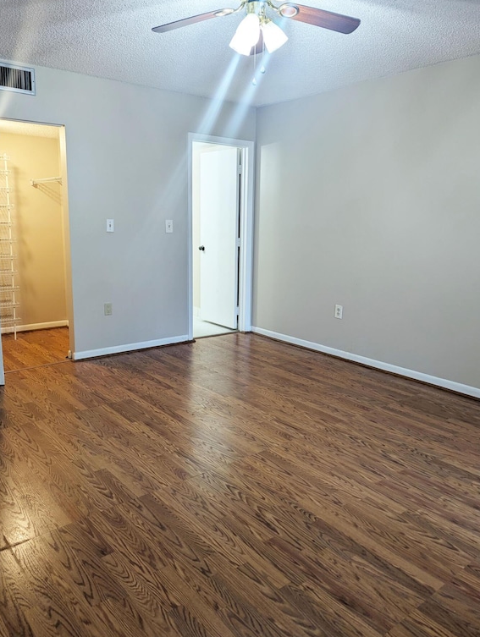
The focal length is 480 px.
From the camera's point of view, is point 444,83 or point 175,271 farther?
point 175,271

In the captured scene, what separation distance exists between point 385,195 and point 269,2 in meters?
2.03

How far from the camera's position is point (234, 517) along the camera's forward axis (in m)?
2.07

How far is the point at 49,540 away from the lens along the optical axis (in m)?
1.89

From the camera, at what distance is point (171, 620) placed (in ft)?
5.05

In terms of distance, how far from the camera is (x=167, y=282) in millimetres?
4702

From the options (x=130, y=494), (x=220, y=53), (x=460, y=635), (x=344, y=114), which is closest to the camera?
(x=460, y=635)

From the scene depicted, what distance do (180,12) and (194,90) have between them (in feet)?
5.69

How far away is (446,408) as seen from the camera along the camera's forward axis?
333 centimetres

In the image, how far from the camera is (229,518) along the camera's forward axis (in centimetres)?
206

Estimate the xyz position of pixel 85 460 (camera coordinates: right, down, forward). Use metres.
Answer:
(-0.81, 0.74, 2.52)

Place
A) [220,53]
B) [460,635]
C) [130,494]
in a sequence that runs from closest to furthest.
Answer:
[460,635]
[130,494]
[220,53]

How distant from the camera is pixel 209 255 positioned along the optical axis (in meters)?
5.79

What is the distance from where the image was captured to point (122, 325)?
177 inches

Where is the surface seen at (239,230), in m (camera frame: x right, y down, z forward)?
(-0.01, -0.97, 5.27)

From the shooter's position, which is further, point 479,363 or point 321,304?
point 321,304

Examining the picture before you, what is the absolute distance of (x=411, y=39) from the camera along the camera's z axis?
2985 mm

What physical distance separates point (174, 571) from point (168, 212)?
3.46 m

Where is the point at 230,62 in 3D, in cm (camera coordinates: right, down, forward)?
(-7, -187, 348)

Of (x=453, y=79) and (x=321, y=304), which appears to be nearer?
(x=453, y=79)

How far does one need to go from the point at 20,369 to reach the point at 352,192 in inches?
126

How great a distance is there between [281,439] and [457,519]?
3.31 ft

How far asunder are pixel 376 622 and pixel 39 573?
3.81 feet
